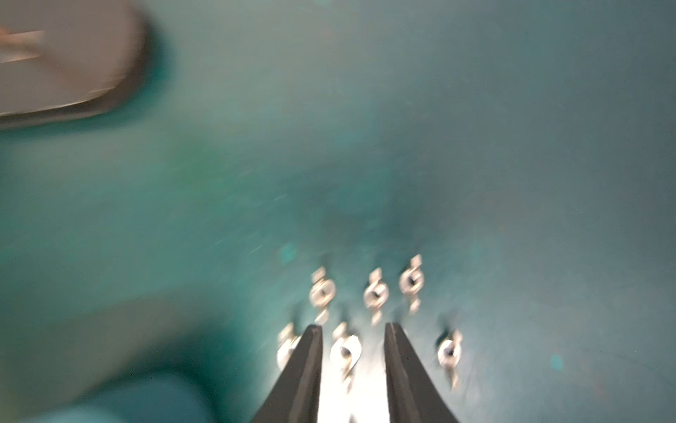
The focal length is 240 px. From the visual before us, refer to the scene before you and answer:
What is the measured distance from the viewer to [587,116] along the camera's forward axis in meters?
0.204

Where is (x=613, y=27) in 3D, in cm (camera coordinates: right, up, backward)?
(25.3, 15.6, -21.7)

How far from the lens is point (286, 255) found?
0.196m

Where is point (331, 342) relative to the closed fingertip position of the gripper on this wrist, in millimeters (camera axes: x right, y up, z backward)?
(-6, -45, -89)

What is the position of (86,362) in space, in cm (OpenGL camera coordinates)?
(-20.6, -11.6, -19.3)

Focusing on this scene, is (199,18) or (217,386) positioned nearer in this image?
(217,386)

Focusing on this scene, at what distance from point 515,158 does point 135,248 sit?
0.335 meters

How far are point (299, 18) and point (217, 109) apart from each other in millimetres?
114

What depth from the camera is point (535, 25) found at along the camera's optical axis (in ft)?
0.713

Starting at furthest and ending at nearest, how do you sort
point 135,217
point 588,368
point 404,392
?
1. point 135,217
2. point 588,368
3. point 404,392

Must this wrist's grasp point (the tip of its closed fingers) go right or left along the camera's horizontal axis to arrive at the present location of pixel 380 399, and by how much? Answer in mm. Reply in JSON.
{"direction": "right", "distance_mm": 31}

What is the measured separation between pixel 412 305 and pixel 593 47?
0.893 ft

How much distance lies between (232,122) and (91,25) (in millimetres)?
154

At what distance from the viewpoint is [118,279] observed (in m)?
0.205

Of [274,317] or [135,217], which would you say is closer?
[274,317]

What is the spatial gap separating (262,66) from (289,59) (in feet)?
0.086

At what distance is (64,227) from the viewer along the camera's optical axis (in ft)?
0.707

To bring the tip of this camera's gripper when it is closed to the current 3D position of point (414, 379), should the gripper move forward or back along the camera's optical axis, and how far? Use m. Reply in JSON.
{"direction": "back", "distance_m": 0.025}

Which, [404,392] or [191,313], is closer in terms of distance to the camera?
[404,392]

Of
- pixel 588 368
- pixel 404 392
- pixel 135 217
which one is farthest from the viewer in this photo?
pixel 135 217

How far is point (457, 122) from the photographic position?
205 mm

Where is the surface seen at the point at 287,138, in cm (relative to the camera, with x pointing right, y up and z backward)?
(-4.5, 6.0, -21.2)

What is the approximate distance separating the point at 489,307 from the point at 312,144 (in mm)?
187

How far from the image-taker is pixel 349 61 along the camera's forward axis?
0.220 m

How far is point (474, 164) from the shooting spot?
199 millimetres

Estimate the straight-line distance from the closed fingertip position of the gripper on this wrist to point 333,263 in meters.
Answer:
0.098

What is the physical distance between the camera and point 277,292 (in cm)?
19.1
